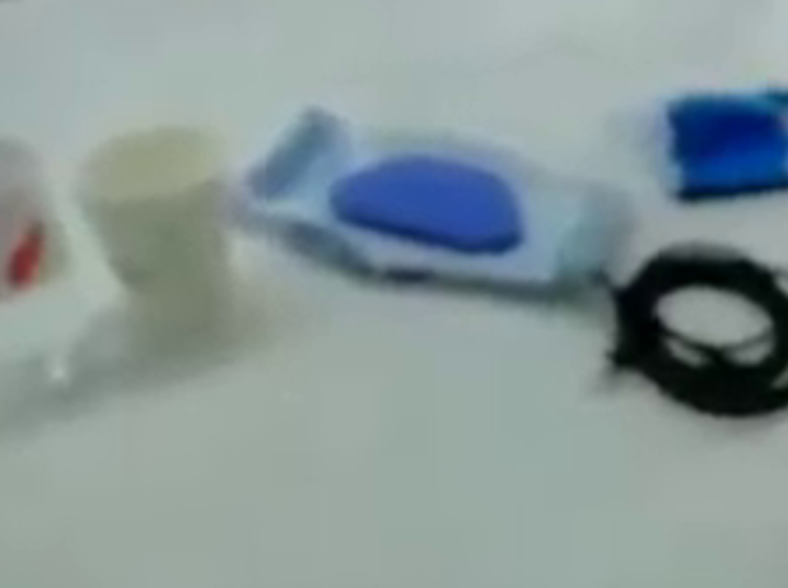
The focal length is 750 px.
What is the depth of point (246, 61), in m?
0.608
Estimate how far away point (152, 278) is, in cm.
33.3
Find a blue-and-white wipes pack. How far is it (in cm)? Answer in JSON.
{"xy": [344, 194], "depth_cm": 41.4}
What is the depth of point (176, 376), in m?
0.338
